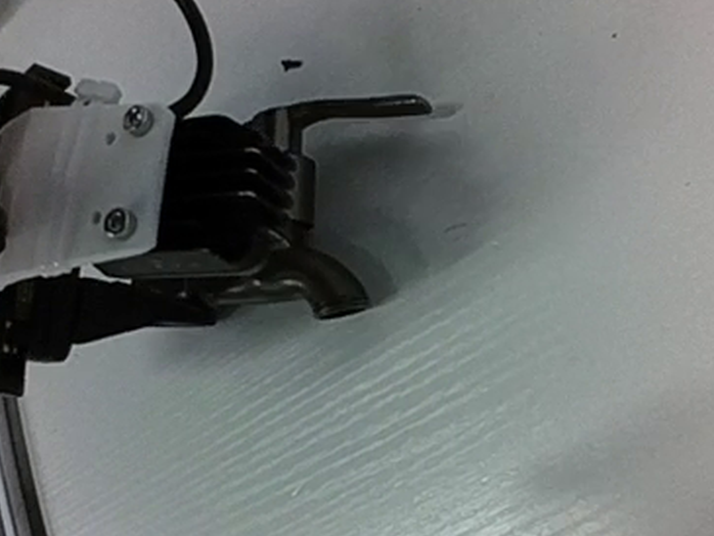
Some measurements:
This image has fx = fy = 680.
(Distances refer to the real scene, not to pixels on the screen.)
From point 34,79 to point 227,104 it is 11.4cm.
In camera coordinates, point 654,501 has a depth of 17.0cm.
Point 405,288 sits 22.7cm from the camera.
